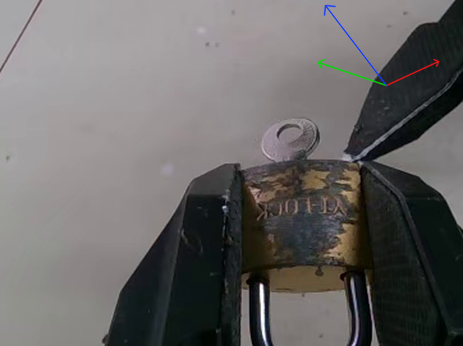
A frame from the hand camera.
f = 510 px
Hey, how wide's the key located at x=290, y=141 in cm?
1.3 cm
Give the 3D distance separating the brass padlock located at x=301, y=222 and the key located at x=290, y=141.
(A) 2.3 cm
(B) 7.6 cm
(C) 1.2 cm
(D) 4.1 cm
A
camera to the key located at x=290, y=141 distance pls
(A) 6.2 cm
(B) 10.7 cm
B
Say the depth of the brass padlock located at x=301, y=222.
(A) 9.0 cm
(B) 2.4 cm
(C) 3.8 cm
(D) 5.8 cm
A
